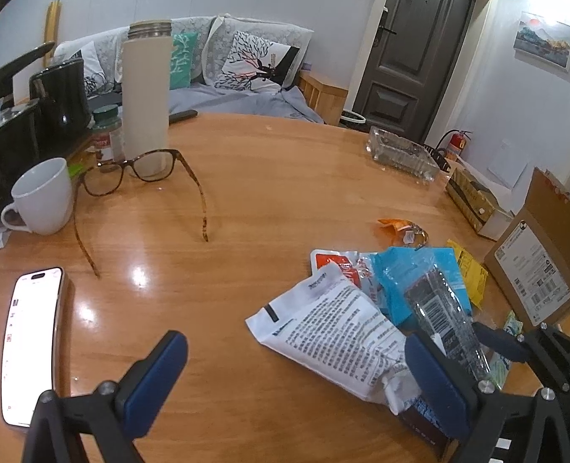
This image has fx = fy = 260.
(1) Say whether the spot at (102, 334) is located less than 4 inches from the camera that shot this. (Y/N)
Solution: N.
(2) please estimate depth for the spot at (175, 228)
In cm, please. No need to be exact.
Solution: 24 centimetres.
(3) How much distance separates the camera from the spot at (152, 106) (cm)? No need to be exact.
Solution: 26 centimetres.
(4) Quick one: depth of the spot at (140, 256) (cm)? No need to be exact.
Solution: 21 centimetres.
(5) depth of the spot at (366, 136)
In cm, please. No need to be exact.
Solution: 63 centimetres.
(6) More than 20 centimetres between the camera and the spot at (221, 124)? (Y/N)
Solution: Y.
